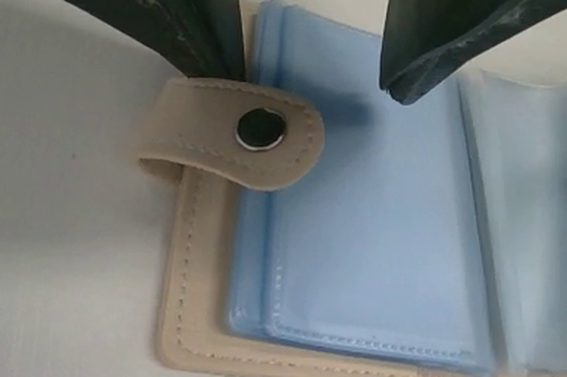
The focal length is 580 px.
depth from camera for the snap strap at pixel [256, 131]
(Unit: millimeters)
118 mm
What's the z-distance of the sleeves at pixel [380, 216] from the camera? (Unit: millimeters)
144 mm
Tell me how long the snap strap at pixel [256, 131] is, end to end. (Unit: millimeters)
38 mm
